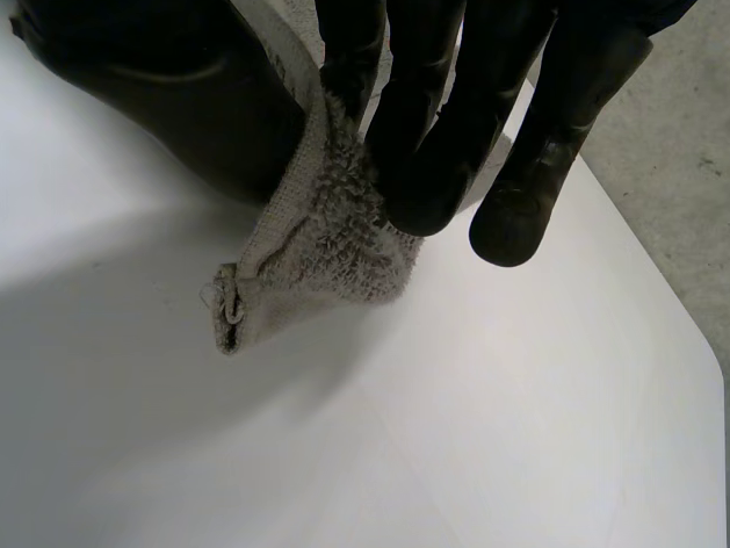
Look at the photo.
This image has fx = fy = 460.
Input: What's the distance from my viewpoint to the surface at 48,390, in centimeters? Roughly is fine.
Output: 13 centimeters.
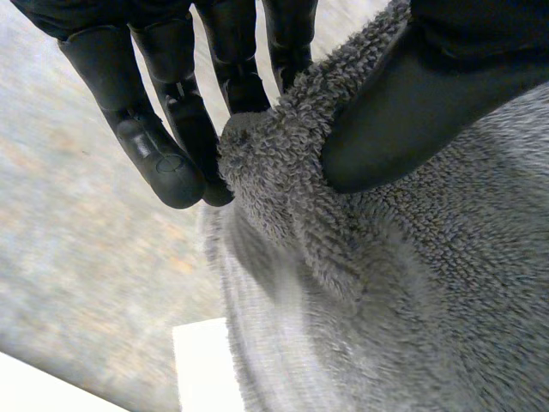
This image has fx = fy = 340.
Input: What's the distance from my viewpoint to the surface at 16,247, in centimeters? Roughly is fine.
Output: 51 centimeters.
